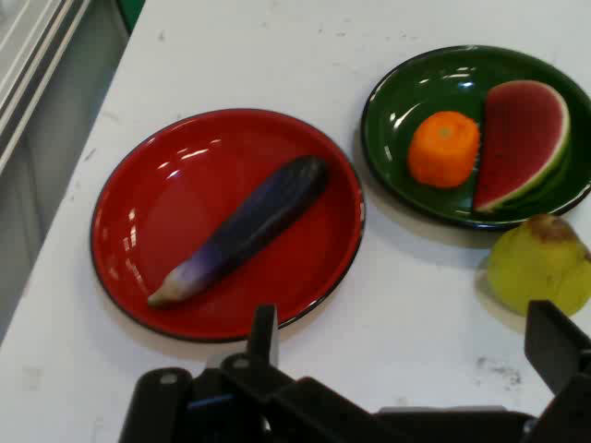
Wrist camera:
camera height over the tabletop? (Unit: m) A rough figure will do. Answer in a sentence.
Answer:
The lens's height over the tabletop is 0.45 m.
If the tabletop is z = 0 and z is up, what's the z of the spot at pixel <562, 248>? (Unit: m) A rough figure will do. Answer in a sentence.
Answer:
The spot at pixel <562, 248> is 0.08 m above the tabletop.
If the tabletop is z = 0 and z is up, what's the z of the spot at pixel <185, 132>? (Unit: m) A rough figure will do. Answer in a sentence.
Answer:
Relative to the tabletop, the height of the spot at pixel <185, 132> is 0.03 m.
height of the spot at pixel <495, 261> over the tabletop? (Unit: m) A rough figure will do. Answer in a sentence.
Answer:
The spot at pixel <495, 261> is 0.04 m above the tabletop.
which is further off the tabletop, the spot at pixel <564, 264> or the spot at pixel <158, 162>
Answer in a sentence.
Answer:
Of the spot at pixel <564, 264> and the spot at pixel <158, 162>, the spot at pixel <564, 264> is higher.
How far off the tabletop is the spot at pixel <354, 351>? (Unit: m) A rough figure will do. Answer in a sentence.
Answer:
Relative to the tabletop, the height of the spot at pixel <354, 351> is 0.00 m.
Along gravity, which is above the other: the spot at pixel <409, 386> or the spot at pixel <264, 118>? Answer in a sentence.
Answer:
Of the spot at pixel <409, 386> and the spot at pixel <264, 118>, the spot at pixel <264, 118> is higher.
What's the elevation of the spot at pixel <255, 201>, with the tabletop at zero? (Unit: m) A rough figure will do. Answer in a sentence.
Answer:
Relative to the tabletop, the height of the spot at pixel <255, 201> is 0.04 m.
